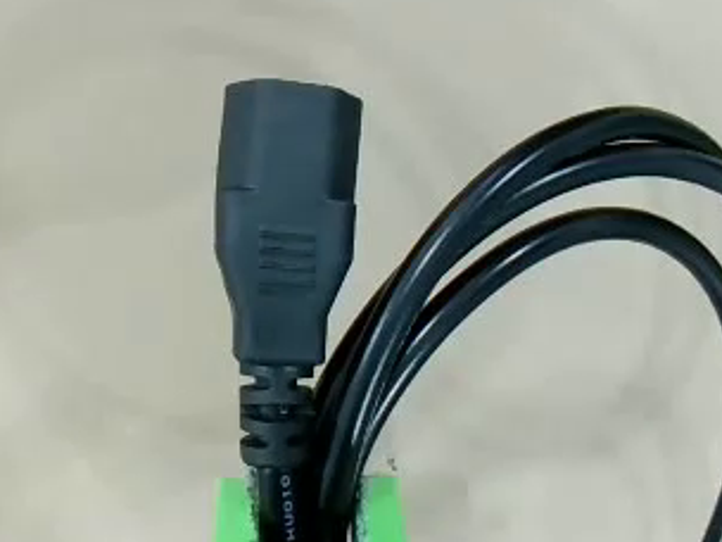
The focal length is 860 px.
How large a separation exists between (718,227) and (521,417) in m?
0.094

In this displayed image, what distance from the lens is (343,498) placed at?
0.142 metres

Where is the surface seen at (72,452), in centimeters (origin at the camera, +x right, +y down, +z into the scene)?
(-9.4, 5.9, 26.5)

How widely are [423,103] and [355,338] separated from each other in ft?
0.448

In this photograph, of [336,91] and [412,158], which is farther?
[412,158]

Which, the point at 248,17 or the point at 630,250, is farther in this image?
the point at 630,250

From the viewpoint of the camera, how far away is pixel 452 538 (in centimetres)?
28.2

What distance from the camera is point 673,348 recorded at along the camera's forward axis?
11.11 inches

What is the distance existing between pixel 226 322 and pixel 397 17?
0.355 ft

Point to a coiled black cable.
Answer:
(599, 357)

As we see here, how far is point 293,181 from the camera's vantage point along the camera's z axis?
138 mm

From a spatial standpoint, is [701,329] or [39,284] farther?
[701,329]

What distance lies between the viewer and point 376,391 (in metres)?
0.141

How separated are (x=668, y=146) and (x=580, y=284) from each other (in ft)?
0.409

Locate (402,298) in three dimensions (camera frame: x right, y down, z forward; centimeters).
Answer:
(0.7, 0.4, 14.0)

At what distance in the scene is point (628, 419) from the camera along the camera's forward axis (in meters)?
0.284

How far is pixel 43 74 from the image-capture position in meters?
0.249

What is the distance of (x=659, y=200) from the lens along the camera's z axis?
0.898ft
